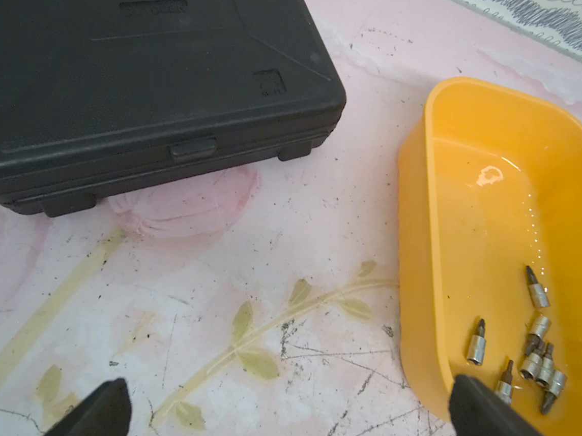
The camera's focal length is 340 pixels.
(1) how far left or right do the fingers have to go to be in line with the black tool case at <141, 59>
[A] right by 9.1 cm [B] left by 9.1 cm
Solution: [B] left by 9.1 cm
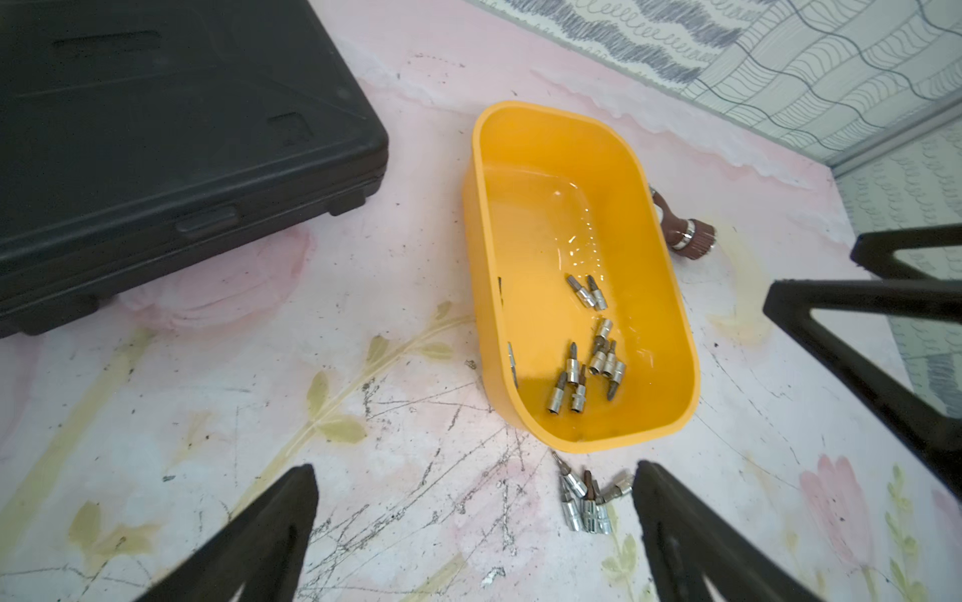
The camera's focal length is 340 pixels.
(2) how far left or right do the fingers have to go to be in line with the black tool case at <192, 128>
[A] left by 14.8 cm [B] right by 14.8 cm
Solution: [A] left by 14.8 cm
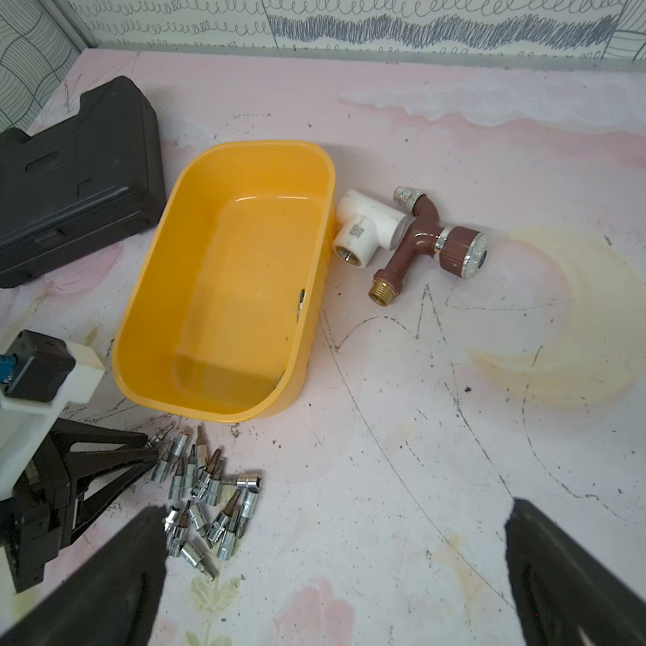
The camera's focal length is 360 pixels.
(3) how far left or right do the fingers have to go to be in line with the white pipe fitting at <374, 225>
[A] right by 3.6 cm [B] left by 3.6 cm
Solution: [A] right by 3.6 cm
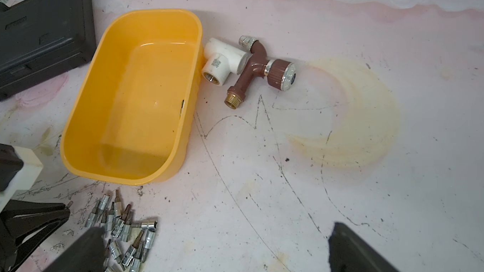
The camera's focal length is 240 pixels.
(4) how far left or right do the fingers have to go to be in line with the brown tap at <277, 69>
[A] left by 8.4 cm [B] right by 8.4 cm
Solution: [B] right by 8.4 cm
